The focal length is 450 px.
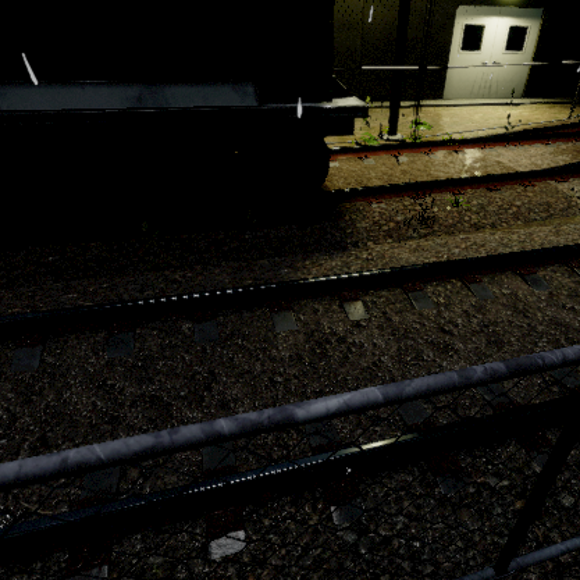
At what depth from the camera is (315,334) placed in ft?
13.5

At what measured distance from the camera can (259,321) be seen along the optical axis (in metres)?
4.30

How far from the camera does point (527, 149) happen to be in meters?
9.16

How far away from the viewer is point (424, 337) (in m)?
4.02

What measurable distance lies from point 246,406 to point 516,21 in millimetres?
15229

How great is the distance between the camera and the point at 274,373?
12.2ft

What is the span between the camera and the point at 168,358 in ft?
12.9

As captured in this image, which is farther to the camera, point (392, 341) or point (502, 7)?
point (502, 7)

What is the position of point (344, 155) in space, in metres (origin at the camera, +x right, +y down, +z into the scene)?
(1.07, -2.52, 8.53)

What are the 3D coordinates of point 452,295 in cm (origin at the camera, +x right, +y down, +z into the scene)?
(175, 7, 458)

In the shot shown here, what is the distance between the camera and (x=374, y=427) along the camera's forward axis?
3152mm

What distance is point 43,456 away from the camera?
2.30 ft

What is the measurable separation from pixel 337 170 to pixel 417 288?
13.3ft

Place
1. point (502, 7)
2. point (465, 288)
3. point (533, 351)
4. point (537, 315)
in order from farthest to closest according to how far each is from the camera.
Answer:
1. point (502, 7)
2. point (465, 288)
3. point (537, 315)
4. point (533, 351)

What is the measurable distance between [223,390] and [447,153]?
24.3 ft

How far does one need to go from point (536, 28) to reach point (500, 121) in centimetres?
411

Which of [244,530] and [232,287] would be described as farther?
[232,287]

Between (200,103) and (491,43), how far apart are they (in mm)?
12234

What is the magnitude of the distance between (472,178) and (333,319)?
430 centimetres

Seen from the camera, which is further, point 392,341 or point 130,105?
point 130,105

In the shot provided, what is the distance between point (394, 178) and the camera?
7.65m

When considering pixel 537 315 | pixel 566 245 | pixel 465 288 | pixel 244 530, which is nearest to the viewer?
pixel 244 530

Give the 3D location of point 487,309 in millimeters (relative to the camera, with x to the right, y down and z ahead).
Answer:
(2040, 206, 4358)
